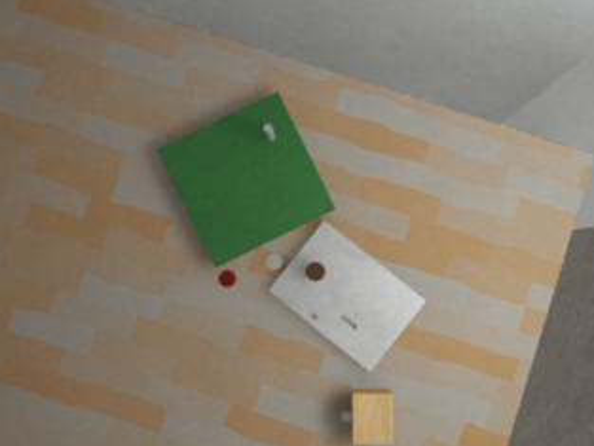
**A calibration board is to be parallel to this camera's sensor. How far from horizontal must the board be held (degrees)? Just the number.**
4

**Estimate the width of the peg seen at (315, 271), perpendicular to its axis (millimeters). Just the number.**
27

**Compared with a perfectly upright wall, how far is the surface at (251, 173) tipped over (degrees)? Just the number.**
90

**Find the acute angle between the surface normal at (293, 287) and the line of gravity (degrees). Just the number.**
0

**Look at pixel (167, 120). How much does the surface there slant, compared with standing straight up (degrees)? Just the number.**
90

